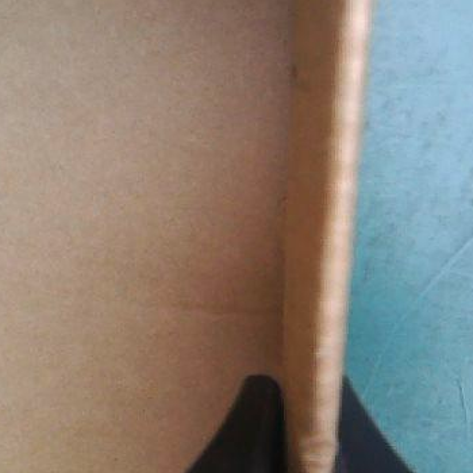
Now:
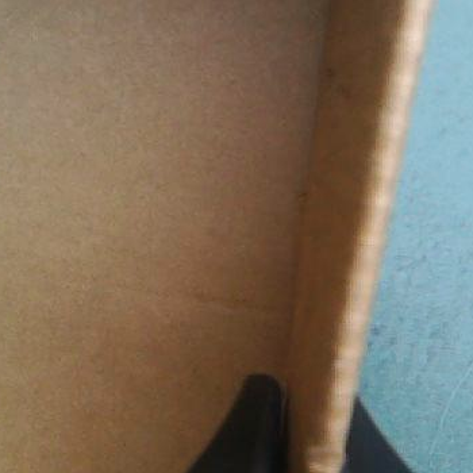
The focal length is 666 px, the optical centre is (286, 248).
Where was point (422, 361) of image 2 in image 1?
[355, 279]
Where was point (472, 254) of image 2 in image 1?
[442, 120]
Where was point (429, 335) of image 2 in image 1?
[367, 242]
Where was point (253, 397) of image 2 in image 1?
on the gripper
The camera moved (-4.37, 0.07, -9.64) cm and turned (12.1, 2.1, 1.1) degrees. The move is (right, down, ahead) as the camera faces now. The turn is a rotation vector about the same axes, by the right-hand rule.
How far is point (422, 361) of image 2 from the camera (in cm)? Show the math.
In image 1: (355, 279)
Lens distortion: small
Without the rotation = (355, 279) rotated by (-12.1, -2.1, -1.1) degrees = (334, 422)
Shift in x = 334 - 422 = -88 px
Pixels from centre = 334 - 286 = 48 px
Depth = (focal length · move right - pixels from centre · move ahead) / shift = (666 · (-4.37) - 48 · (-9.64)) / (-88) = (-2910.42 - (-462.72)) / (-88) = -2447.7 / (-88) = 27.8 cm
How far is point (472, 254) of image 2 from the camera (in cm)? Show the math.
In image 1: (442, 120)
Lens distortion: small
Without the rotation = (442, 120) rotated by (-12.1, -2.1, -1.1) degrees = (413, 260)
Shift in x = 413 - 472 = -59 px
Pixels from centre = 413 - 286 = 127 px
Depth = (focal length · move right - pixels from centre · move ahead) / shift = (666 · (-4.37) - 127 · (-9.64)) / (-59) = (-2910.42 - (-1224.28)) / (-59) = -1686.14 / (-59) = 28.6 cm
